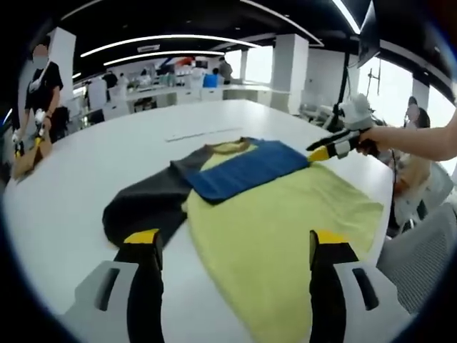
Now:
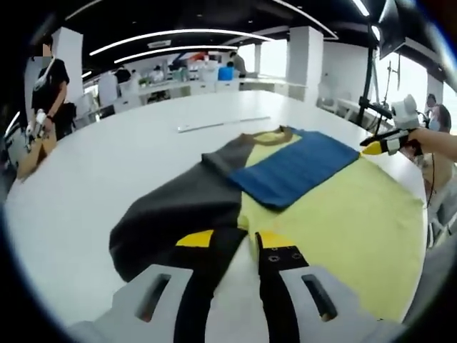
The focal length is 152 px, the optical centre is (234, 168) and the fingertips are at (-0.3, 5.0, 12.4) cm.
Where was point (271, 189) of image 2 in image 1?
[214, 187]
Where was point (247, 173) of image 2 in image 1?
[199, 175]
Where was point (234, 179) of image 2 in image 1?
[188, 179]
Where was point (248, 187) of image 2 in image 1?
[196, 185]
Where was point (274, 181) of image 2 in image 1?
[218, 181]
